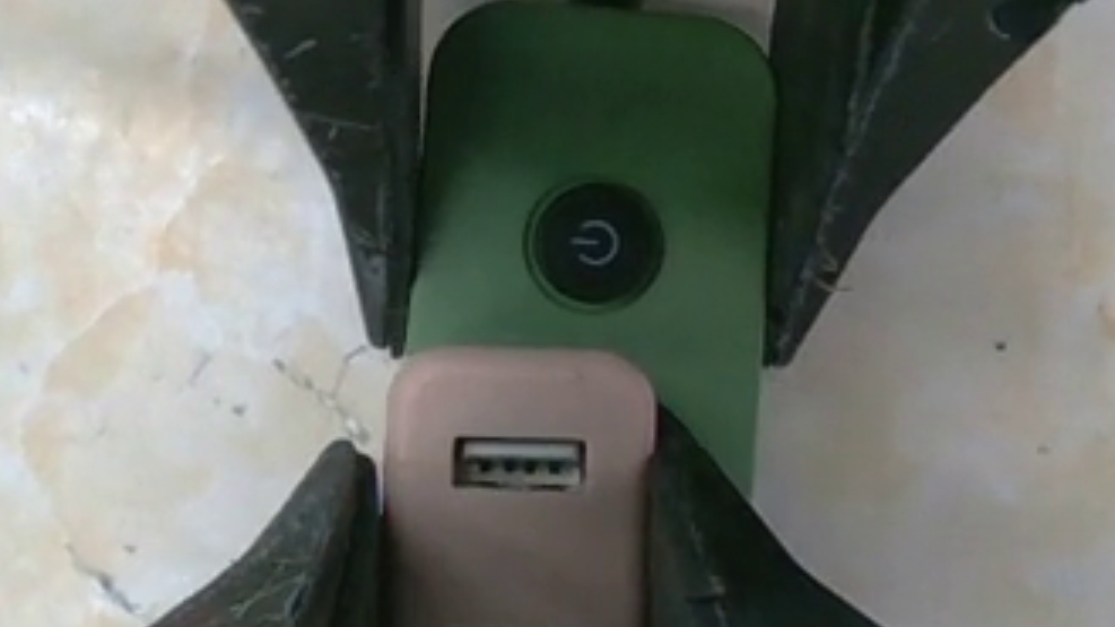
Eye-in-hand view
### If this photo were turned upside down, which would then appear higher in it: the power button located at (591, 232) or the dark green power strip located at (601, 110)?
The power button.

### Which has less clearance from the photo's top edge, the dark green power strip or the power button located at (591, 232)?
The dark green power strip.

